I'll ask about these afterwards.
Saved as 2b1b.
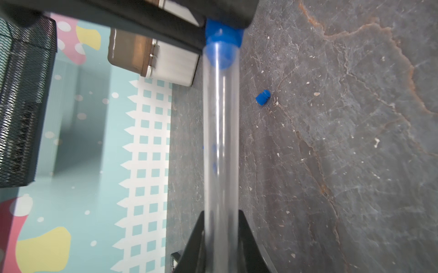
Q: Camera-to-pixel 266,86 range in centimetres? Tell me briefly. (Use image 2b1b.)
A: About 24.7cm.
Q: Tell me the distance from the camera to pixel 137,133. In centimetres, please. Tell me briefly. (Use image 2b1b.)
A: Looks like 59.1cm.
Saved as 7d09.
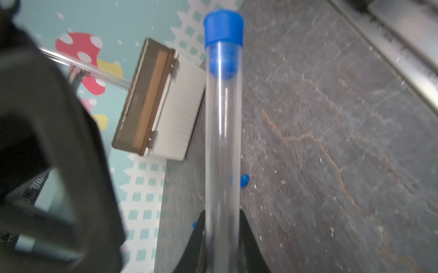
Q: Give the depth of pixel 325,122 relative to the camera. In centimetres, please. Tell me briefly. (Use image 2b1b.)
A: 17.5cm, roughly.
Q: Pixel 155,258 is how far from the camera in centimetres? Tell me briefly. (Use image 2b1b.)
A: 55.8cm, roughly.
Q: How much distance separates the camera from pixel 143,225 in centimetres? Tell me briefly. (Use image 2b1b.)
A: Around 55.5cm.
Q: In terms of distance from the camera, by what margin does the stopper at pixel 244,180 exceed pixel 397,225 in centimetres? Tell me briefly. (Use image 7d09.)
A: Around 14.9cm, I think.
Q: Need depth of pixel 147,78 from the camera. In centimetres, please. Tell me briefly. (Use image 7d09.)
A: Roughly 45.2cm from the viewpoint.
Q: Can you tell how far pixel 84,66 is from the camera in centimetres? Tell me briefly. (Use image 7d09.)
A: 67.3cm or so.
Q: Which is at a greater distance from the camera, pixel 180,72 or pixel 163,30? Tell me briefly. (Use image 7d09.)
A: Pixel 163,30, I'd say.
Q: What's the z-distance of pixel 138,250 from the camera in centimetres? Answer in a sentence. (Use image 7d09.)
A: That's 54.4cm.
